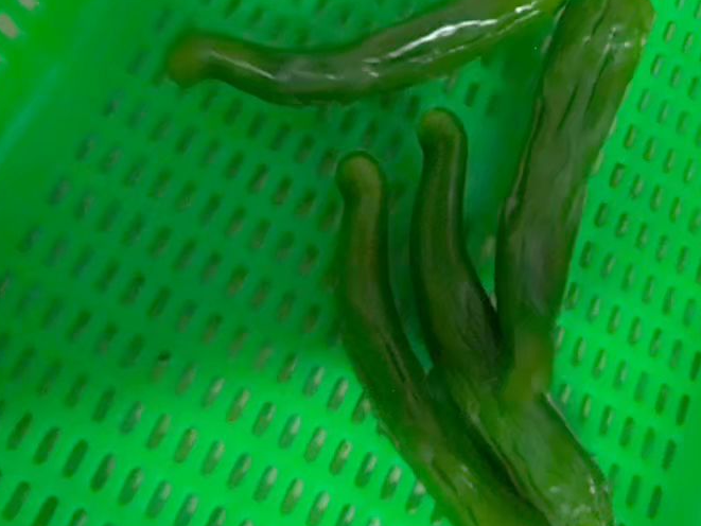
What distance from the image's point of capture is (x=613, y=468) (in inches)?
7.22

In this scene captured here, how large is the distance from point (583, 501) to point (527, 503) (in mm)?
12

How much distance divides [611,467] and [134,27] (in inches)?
6.23

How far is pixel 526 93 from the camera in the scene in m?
0.189

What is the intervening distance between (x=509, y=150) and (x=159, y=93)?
9.1 cm

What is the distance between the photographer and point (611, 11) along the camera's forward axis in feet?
0.566

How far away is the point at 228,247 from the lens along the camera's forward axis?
0.576 feet

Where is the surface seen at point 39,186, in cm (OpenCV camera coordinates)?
(-7.1, -1.8, 17.2)

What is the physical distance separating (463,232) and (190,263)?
0.066 meters

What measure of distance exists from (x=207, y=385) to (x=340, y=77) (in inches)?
2.95

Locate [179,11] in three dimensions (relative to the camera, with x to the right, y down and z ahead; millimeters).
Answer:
(-43, -60, 180)

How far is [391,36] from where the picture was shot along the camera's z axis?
17.5cm

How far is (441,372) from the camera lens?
0.166 m

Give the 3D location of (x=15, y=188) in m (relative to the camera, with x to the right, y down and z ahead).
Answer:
(-0.076, -0.017, 0.171)

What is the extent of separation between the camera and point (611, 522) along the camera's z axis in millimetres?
161

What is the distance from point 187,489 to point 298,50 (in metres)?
0.099

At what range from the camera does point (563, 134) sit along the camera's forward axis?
172 mm

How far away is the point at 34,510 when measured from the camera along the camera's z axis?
0.543 ft
